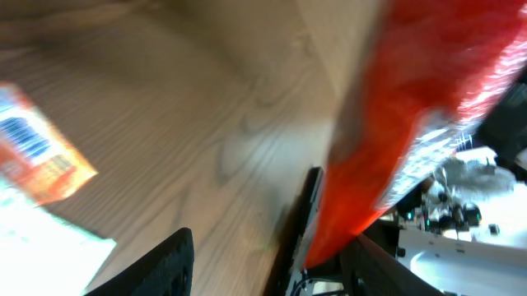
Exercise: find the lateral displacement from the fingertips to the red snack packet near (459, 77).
5.0 centimetres right
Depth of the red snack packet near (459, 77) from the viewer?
about 6.7 centimetres
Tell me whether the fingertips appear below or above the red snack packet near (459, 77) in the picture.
below
